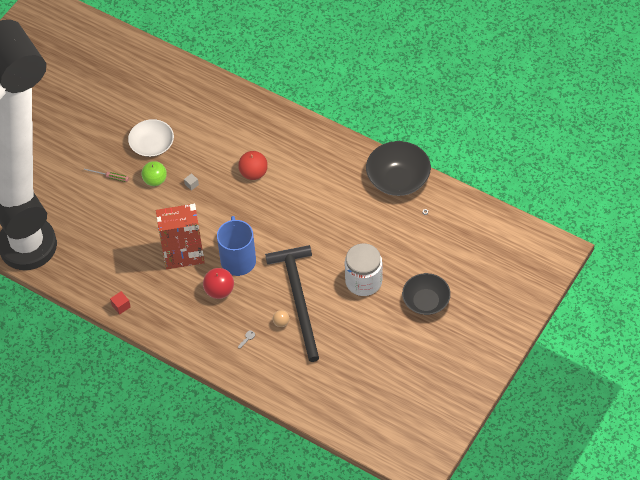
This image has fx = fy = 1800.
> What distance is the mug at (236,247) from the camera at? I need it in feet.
14.3
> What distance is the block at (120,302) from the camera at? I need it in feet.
14.0
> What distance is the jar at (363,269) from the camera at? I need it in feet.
13.8
